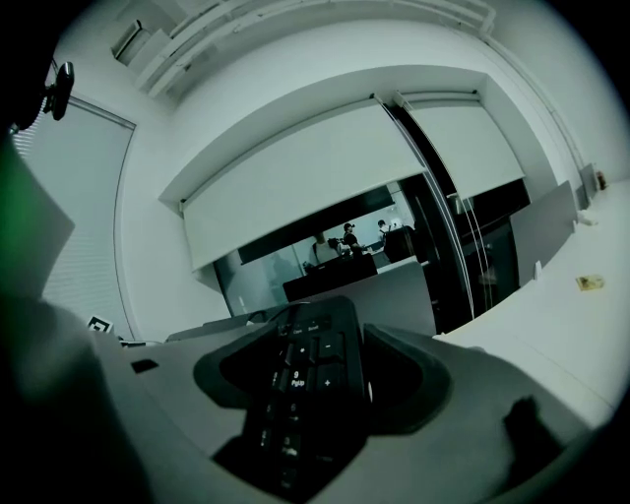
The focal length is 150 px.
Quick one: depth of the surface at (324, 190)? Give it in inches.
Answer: 25.1 inches.
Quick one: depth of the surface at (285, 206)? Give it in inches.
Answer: 26.6 inches.
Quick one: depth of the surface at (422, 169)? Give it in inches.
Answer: 21.9 inches.
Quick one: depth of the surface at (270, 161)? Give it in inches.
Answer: 28.9 inches.
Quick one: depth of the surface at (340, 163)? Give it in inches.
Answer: 24.9 inches.
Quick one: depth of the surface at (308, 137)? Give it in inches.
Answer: 27.3 inches.
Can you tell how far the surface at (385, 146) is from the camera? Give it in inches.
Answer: 23.2 inches.
